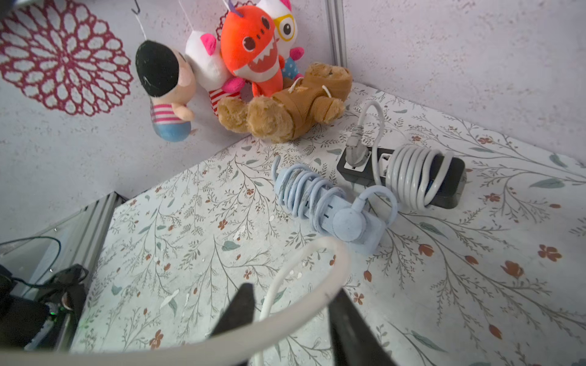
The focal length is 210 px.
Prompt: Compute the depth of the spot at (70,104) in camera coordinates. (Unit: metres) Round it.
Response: 0.44 metres

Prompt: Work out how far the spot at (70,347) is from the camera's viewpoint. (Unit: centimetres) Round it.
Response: 29 centimetres

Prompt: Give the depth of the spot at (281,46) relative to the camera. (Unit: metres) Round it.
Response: 0.48 metres

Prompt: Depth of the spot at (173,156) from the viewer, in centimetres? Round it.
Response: 58 centimetres

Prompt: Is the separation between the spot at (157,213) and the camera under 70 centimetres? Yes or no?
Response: Yes

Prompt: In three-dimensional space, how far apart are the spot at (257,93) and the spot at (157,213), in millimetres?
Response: 330 millimetres

